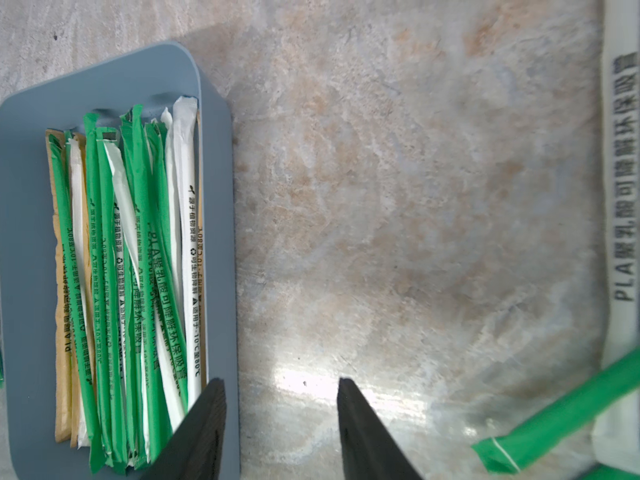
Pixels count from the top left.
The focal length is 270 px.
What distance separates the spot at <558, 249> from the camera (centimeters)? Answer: It's 13.3 centimeters away.
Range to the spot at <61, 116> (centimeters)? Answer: It's roughly 18.0 centimeters from the lens.
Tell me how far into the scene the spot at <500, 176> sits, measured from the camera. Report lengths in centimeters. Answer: It's roughly 13.7 centimeters from the lens.
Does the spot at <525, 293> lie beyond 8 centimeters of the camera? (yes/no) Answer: yes
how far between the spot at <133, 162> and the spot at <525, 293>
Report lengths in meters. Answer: ~0.220 meters
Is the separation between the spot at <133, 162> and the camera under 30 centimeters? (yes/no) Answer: yes
